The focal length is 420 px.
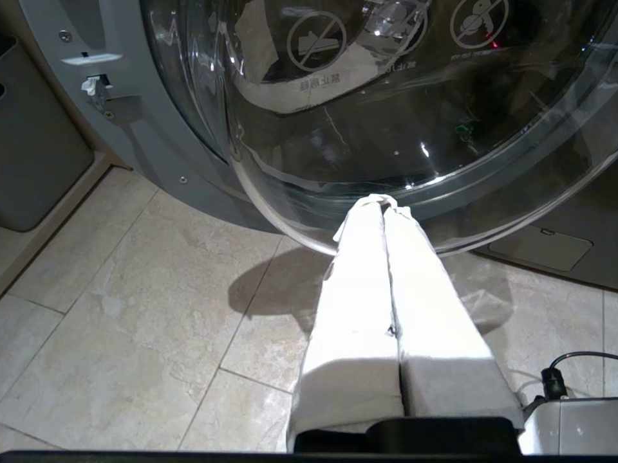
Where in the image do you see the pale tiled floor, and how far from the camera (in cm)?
(124, 334), 88.5 cm

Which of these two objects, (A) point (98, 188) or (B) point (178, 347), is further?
(A) point (98, 188)

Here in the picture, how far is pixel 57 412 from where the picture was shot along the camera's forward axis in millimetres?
817

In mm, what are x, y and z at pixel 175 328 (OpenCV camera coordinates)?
(-273, 201, 879)

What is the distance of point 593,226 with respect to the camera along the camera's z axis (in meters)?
0.698

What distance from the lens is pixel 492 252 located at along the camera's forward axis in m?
0.862

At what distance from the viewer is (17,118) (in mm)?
918

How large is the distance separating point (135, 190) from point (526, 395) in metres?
0.989

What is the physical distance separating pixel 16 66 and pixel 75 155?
22.9 centimetres

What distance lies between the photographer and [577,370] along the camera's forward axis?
74.6 cm

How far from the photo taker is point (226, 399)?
791mm

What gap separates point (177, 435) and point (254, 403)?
0.144 m

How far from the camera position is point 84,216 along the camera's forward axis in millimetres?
1061

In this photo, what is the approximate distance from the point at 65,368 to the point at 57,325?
0.334ft

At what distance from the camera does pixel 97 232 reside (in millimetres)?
1038

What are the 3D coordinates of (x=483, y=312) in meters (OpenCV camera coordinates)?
(0.353, 0.166, 0.824)

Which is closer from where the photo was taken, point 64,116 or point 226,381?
point 226,381
